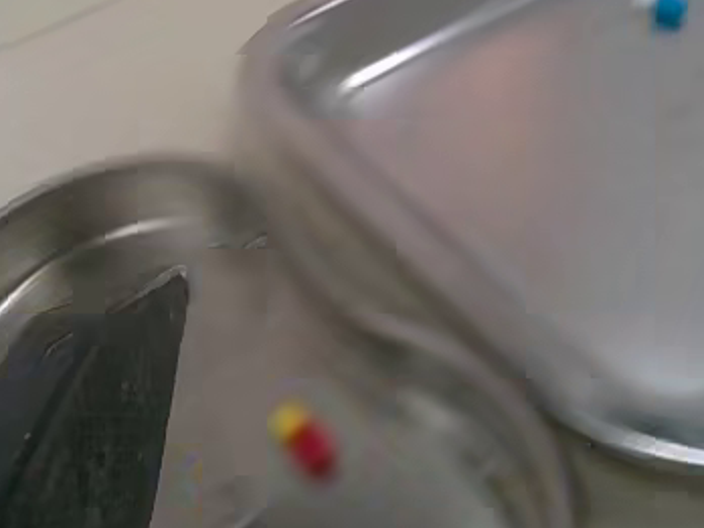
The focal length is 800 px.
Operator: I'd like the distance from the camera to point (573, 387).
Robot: ~17.0 centimeters
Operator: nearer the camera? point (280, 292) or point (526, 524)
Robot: point (526, 524)
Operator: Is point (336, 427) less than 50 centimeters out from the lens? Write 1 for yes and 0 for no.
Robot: 1
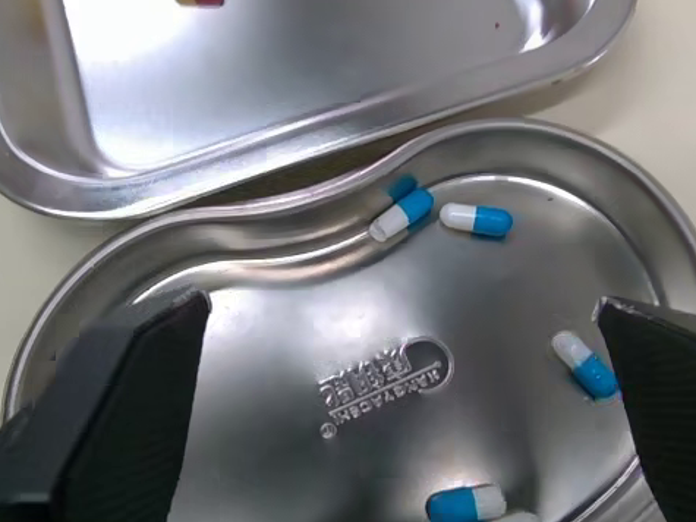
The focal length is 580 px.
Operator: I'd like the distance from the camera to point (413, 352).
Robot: ~15.8 centimeters
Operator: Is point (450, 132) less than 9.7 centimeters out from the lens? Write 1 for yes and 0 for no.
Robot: 0
